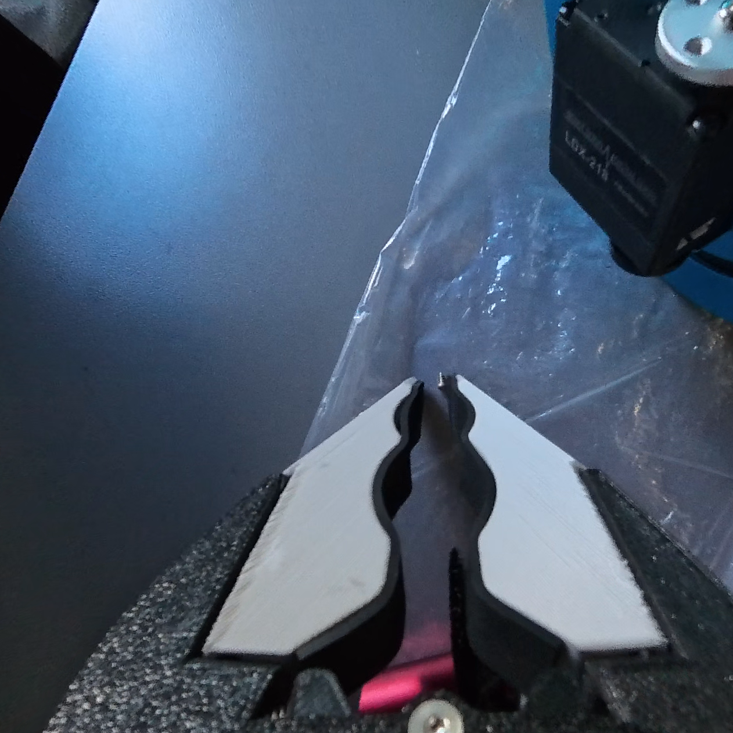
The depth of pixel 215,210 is 18 centimeters.
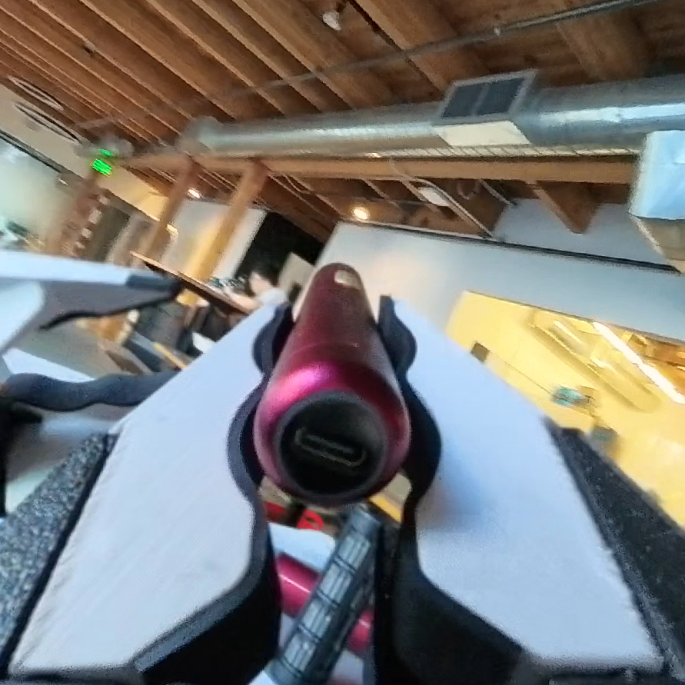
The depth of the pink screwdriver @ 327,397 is 8 centimeters.
